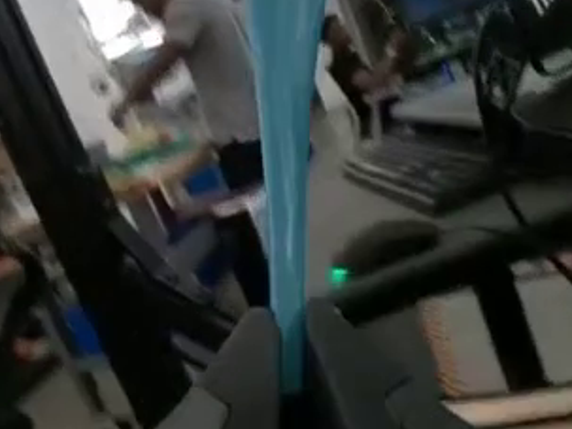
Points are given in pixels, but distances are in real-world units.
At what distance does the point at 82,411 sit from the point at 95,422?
0.172 m

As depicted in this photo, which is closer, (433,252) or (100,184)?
(100,184)

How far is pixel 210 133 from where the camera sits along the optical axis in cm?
259.2

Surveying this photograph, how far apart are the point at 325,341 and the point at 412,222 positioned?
61.8cm

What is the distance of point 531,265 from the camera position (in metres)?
0.669

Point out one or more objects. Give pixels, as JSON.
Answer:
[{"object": "light blue-handled spoon", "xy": [284, 114]}]

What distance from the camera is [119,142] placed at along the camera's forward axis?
2.119 metres

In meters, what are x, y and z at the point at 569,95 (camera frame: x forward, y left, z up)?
(0.467, -0.201, 0.085)

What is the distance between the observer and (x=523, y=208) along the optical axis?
67.6 centimetres

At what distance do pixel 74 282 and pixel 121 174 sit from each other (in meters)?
1.669

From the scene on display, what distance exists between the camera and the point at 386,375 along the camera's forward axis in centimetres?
7.8

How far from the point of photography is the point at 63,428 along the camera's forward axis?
2.485 meters

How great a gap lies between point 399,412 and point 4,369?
577 mm

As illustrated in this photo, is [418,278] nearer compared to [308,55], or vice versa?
[308,55]

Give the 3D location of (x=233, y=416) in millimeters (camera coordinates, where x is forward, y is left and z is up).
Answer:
(64, 6, -22)

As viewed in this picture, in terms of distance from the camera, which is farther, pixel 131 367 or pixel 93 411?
pixel 93 411

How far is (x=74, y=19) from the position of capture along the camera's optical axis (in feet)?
11.359

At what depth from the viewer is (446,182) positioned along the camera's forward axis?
786mm
